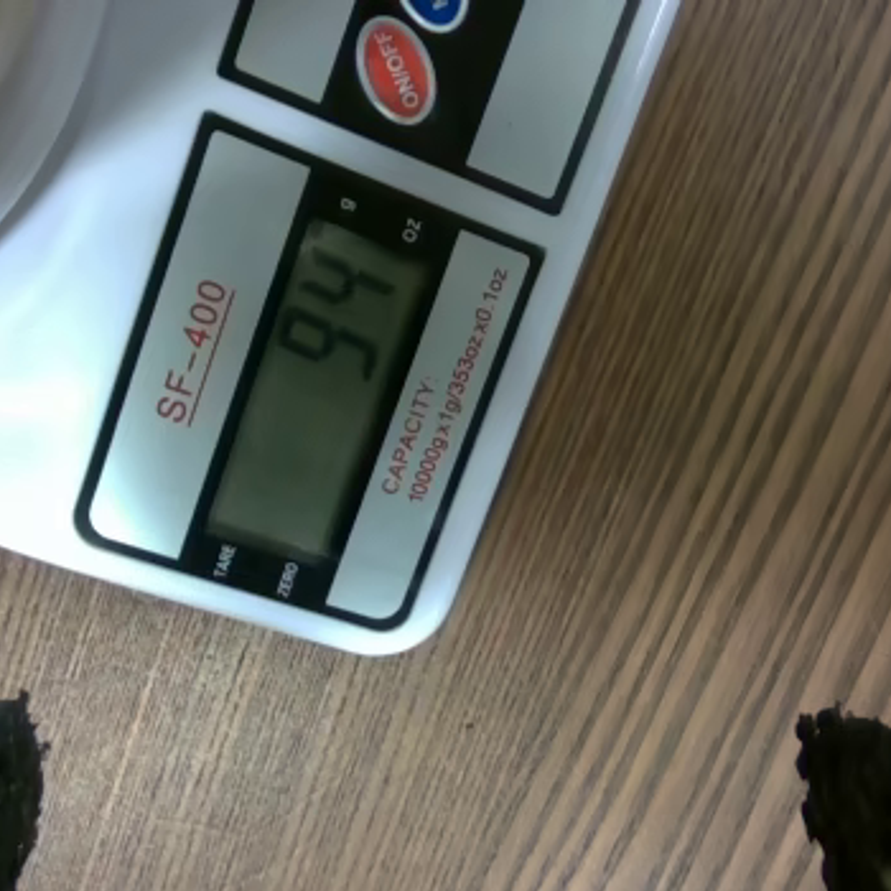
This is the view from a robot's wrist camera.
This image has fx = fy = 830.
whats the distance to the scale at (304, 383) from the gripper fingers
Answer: 0.061 m
